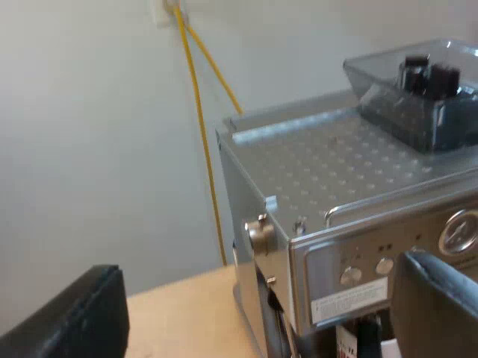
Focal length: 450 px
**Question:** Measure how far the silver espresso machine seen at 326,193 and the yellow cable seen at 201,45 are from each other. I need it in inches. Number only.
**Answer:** 26.6

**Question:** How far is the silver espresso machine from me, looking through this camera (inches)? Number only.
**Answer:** 15.1

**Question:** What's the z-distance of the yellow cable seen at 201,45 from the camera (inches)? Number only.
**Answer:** 38.0

